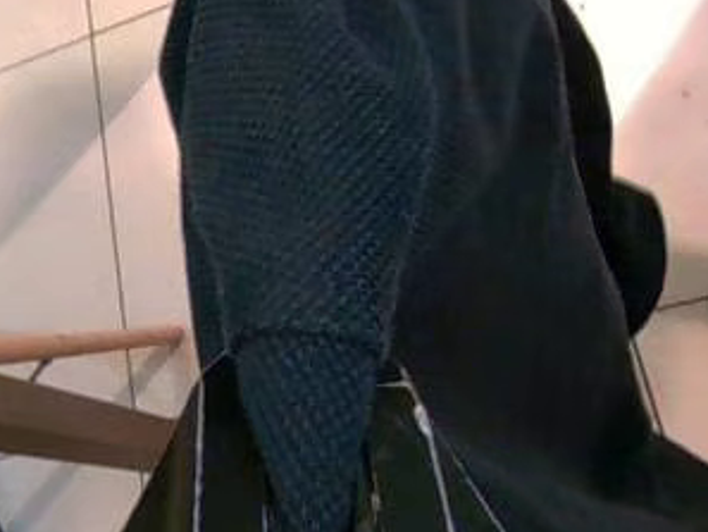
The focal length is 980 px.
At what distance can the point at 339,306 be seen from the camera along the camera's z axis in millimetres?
84

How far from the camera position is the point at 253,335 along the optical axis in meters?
0.083

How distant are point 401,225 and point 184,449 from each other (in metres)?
0.030

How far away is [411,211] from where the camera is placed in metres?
0.095

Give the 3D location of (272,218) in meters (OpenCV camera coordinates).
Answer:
(-0.008, -0.004, 0.089)

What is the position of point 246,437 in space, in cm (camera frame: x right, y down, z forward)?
(-0.9, 1.4, 8.0)

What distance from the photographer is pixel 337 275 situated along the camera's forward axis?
8.5cm

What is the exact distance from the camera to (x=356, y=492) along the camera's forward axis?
7.7 cm

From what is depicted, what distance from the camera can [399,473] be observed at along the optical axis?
7.7cm

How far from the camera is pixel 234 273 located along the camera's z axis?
0.088 metres

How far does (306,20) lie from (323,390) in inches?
1.61

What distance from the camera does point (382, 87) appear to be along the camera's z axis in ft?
0.319

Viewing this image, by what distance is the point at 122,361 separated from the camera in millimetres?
1174

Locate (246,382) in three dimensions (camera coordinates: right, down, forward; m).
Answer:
(-0.009, 0.010, 0.081)
